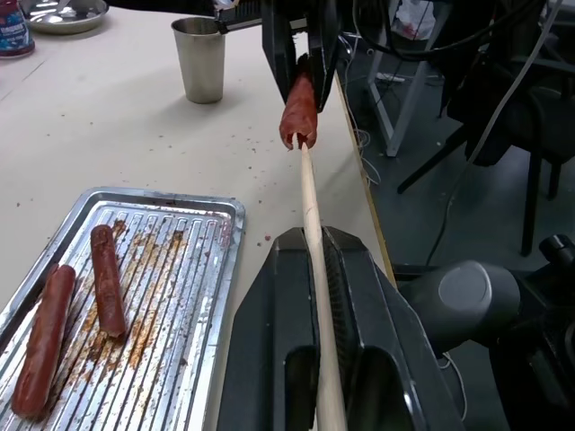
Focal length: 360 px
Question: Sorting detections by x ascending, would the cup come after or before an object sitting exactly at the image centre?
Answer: before

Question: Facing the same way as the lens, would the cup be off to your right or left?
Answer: left

